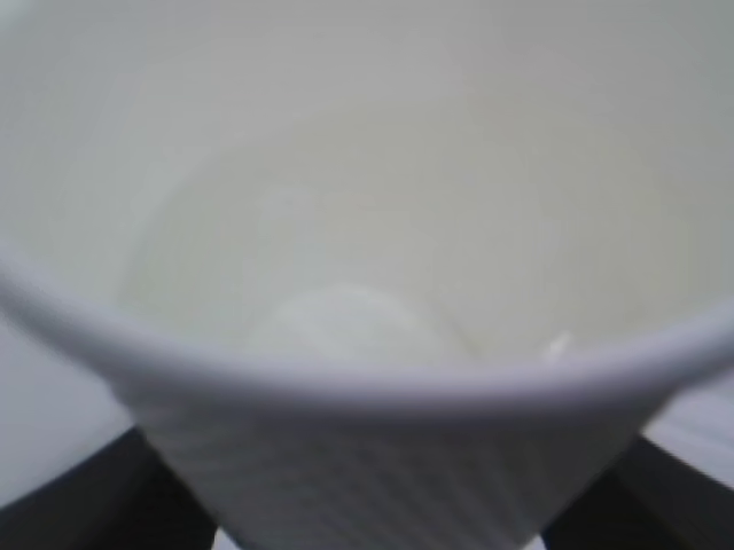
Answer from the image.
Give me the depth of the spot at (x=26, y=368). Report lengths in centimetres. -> 35.6 cm
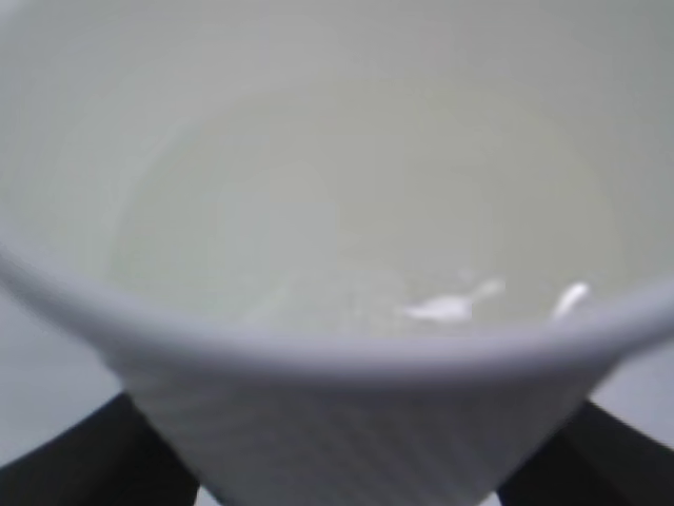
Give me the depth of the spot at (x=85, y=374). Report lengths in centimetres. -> 35.8 cm
